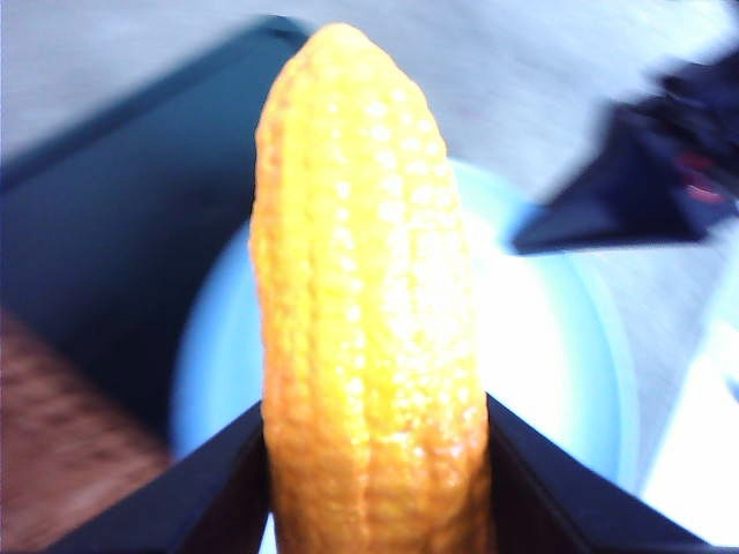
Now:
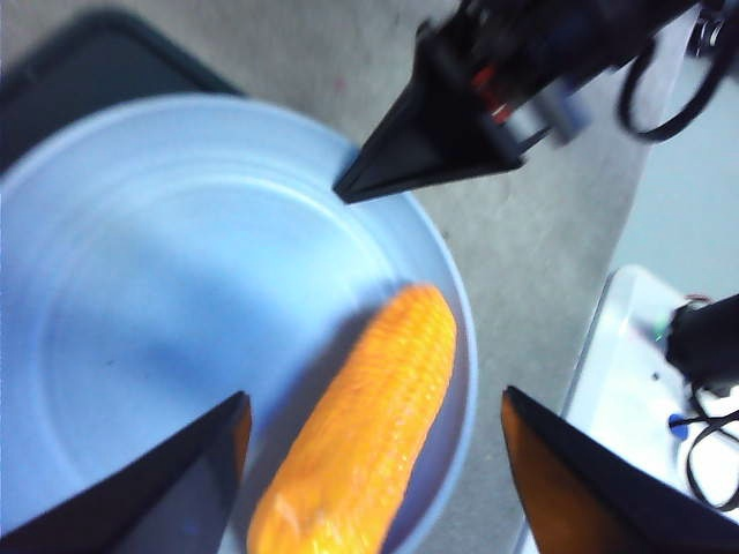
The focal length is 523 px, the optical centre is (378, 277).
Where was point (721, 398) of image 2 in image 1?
out of view
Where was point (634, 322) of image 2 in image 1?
[726, 380]
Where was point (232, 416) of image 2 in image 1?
on the gripper
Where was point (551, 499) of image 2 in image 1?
on the gripper
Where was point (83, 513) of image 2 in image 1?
on the gripper
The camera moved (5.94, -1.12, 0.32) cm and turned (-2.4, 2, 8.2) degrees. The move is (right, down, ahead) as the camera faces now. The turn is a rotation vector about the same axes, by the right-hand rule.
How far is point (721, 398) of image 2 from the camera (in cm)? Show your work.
Match in image 1: out of view, so can't triangulate
Depth by eye: about 39.4 cm
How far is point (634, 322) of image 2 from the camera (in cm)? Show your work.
Match in image 1: (726, 380)
Lens distortion: small
Corrected for the turn = (726, 380) rotated by (2.4, -2, -8.2) degrees = (708, 308)
Shift in x = 708 - 634 = 74 px
Pixels from centre = 708 - 378 = 330 px
Depth = (focal length * move right - pixels from centre * move ahead) / shift = (523 * 5.94 - 330 * 0.32) / 74 = (3106.62 - 105.6) / 74 = 3001.02 / 74 = 40.6 cm
